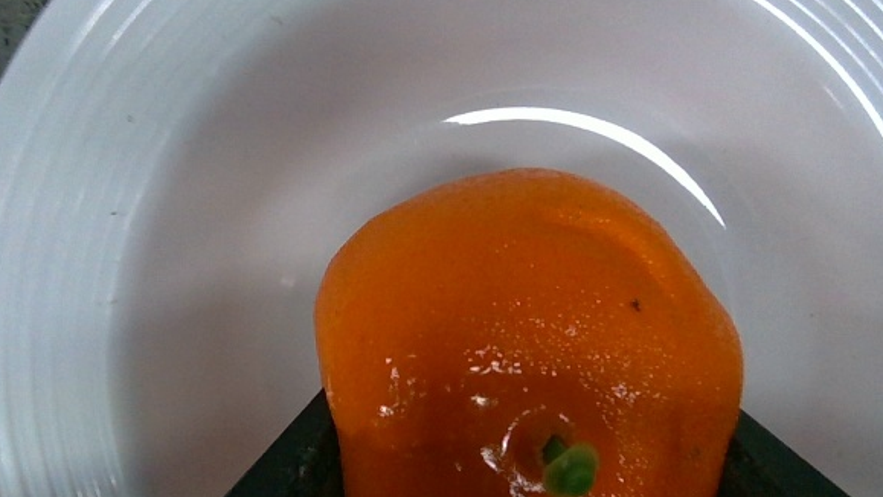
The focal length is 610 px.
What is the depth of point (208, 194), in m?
0.119
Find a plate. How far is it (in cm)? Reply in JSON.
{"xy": [237, 84], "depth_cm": 11.4}
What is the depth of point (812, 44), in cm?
12.3
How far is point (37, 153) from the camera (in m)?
0.105
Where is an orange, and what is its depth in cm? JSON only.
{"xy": [511, 319], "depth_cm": 7.8}
